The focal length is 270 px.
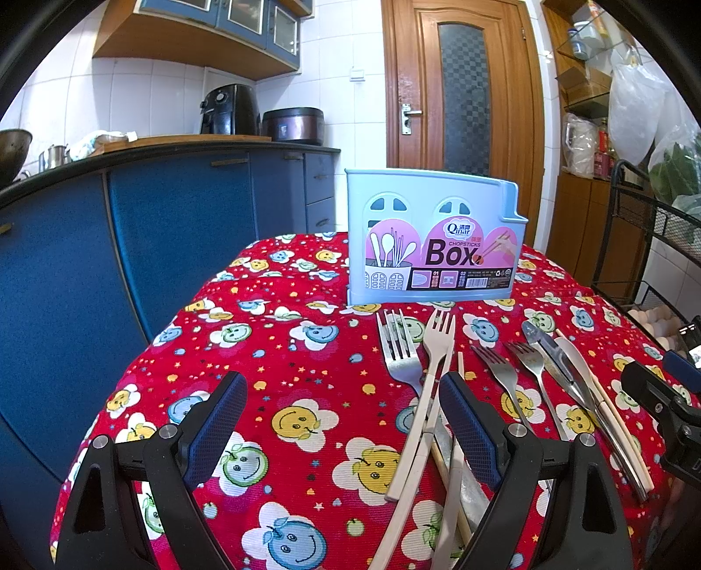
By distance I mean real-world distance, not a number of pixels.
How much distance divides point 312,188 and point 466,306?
1085mm

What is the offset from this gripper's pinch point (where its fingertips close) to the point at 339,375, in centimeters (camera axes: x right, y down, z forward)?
(-0.4, 1.8, 5.7)

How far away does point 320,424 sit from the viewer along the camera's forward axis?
0.484 feet

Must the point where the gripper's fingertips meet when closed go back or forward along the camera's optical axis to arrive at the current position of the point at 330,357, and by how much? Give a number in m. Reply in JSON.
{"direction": "forward", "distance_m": 0.072}

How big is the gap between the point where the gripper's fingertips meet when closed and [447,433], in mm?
74

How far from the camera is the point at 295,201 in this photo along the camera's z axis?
102.4 centimetres

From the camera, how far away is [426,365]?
0.19 meters

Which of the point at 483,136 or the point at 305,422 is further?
the point at 483,136

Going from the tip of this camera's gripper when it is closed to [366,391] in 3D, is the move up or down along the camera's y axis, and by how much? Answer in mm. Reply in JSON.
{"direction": "down", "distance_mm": 26}

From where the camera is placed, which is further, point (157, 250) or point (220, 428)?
point (157, 250)

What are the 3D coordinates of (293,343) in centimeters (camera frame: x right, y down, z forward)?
(-4.1, 3.4, 20.9)

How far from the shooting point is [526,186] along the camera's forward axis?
1112mm

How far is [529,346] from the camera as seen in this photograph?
193 mm

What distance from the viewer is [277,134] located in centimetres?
106.8

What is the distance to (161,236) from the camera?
1.516 ft

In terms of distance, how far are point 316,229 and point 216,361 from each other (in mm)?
1163

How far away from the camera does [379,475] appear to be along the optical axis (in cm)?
11.8

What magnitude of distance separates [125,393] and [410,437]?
0.21 m

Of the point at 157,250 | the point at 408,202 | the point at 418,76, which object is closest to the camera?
the point at 408,202

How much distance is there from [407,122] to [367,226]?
1.30 metres

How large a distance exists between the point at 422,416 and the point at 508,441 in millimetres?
84

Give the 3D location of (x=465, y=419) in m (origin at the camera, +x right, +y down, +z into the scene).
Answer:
(0.042, 0.041, 0.081)

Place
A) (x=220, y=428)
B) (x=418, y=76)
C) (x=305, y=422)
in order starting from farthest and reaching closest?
(x=418, y=76)
(x=305, y=422)
(x=220, y=428)

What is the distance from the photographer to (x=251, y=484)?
11.1 cm

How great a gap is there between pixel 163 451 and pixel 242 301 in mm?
248

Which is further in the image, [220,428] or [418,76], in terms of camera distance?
[418,76]

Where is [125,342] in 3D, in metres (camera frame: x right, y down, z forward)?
(-0.439, 0.084, 0.404)
